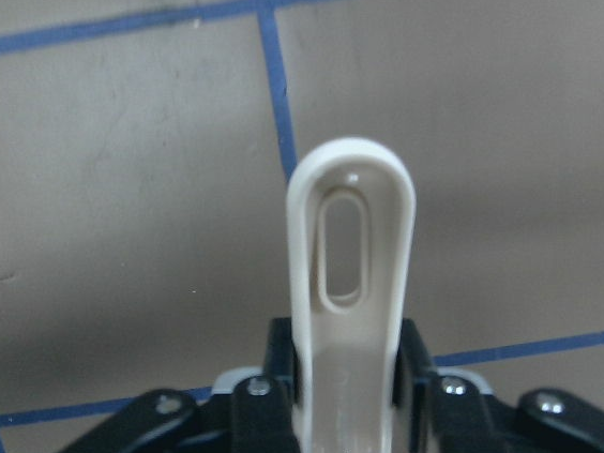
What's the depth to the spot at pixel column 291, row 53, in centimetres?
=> 29.5 centimetres
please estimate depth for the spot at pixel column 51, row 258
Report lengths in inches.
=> 12.5 inches
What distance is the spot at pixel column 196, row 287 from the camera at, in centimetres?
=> 31.9 centimetres
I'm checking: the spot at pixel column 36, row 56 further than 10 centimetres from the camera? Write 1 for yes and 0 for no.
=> 1
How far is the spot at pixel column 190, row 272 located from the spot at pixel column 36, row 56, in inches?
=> 6.2 inches
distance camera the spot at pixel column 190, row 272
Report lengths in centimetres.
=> 31.7 centimetres
